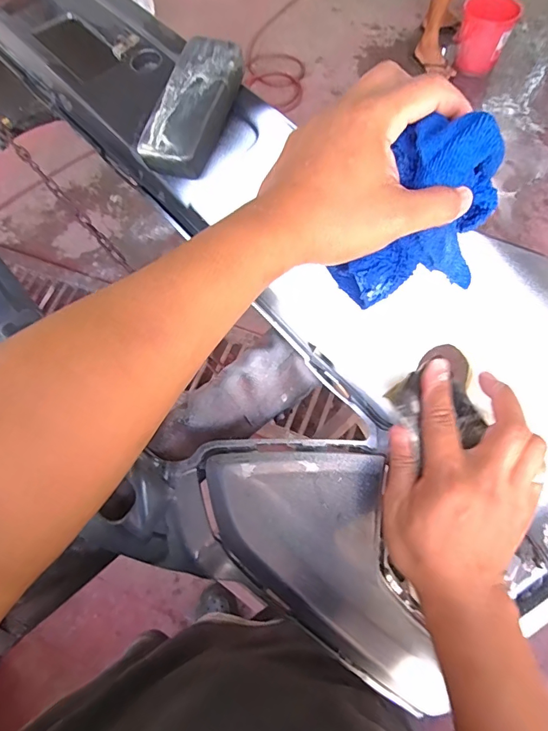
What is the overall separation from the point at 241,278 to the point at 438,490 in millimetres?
193

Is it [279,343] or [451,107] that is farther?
[279,343]

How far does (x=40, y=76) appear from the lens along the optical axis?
1.318ft

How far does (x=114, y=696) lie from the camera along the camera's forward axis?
0.32 m

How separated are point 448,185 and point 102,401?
0.24m

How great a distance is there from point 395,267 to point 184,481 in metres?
0.21

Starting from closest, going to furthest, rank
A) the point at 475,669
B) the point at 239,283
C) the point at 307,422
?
the point at 239,283 → the point at 475,669 → the point at 307,422

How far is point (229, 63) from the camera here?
326mm

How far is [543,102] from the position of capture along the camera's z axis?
218.3 cm

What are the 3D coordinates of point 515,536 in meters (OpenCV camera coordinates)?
(0.171, 0.121, 0.303)

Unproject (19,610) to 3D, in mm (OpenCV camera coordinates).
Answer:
(-179, 172, 301)

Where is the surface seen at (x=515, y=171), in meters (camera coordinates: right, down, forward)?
(1.057, -0.848, 1.876)

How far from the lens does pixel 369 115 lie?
0.25m

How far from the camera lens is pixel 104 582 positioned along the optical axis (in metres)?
1.25

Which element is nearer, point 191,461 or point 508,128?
point 191,461

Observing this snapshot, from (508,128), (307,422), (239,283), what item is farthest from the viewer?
(508,128)

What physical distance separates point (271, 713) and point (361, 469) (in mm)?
178

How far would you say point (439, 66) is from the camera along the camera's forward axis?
7.250ft

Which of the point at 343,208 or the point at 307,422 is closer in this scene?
the point at 343,208

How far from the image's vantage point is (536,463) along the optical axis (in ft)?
0.97

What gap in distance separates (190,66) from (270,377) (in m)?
0.25

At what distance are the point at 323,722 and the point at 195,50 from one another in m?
0.51

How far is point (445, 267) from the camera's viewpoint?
0.29m
